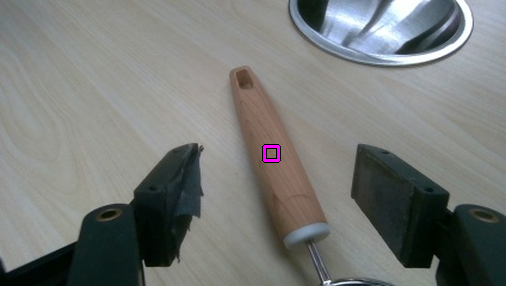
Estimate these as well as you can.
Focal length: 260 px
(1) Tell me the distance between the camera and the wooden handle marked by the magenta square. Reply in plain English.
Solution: The camera is separated from the wooden handle marked by the magenta square by 13.0 centimetres.
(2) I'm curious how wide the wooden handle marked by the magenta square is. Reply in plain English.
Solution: The real width of the wooden handle marked by the magenta square is roughly 2.3 centimetres.
